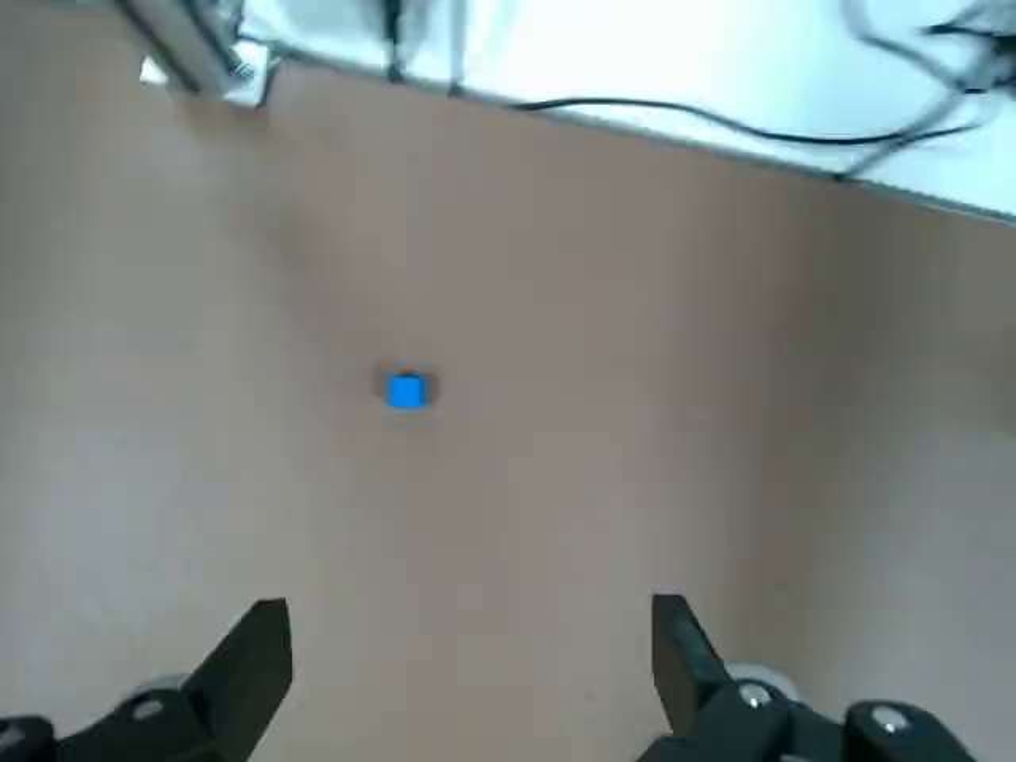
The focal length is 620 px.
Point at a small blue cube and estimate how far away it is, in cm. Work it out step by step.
Pixel: (407, 388)
Endpoints: (386, 391), (426, 391)
Size in the image = 426 - 386 = 40 px
Actual size ≈ 2.7 cm
Depth = focal length · actual size / size in the image = 620 · 2.7 / 40 = 41.9 cm
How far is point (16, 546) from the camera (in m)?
0.405
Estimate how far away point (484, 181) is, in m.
0.441
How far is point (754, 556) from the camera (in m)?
0.456
